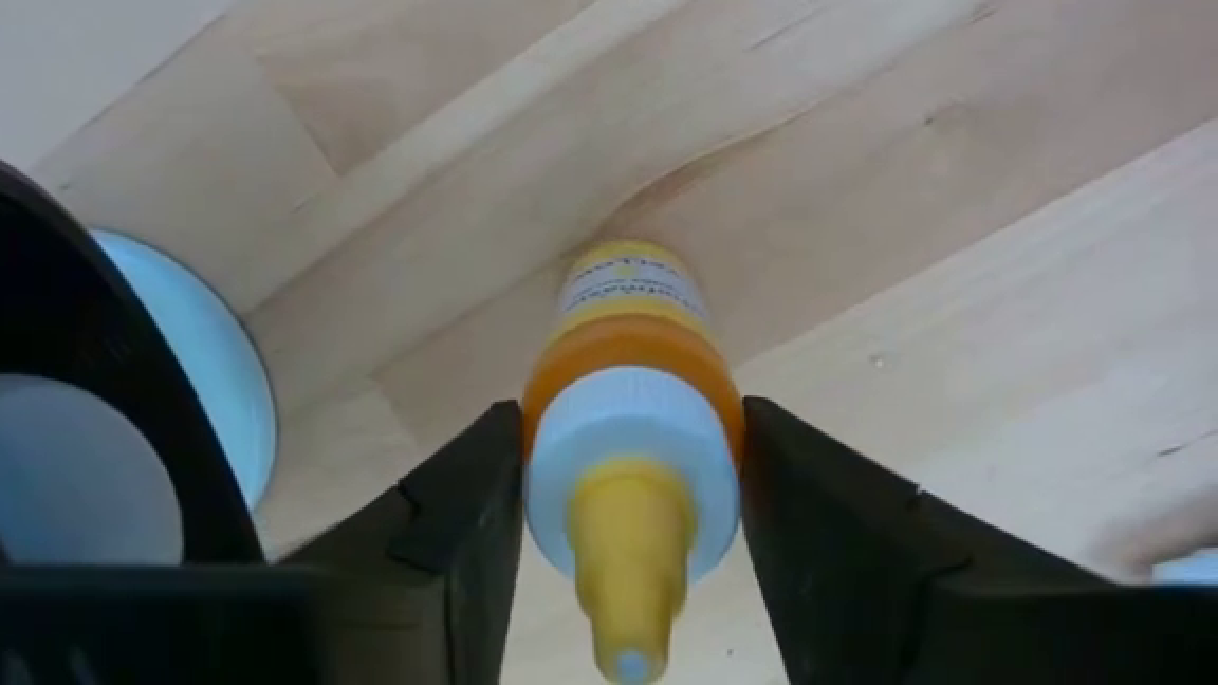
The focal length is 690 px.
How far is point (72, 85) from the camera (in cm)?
16.9
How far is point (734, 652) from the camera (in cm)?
19.9
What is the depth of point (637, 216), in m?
0.167
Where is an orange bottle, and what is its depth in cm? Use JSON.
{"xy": [633, 402], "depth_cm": 8.7}
